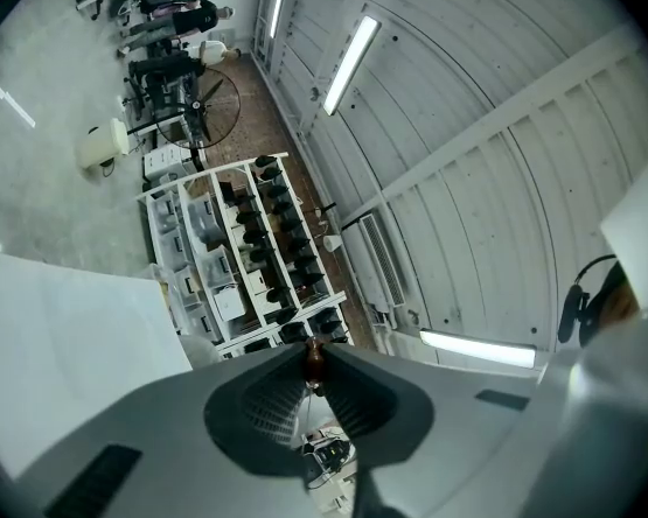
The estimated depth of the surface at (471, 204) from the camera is 1.5 m.
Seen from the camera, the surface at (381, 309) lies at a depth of 2.9 m.
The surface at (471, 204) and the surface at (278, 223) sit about 2.3 m from each other.
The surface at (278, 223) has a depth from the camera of 2.4 m.
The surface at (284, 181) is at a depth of 2.4 m.
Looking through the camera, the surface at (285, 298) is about 2.2 m away.
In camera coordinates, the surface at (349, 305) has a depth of 3.3 m.
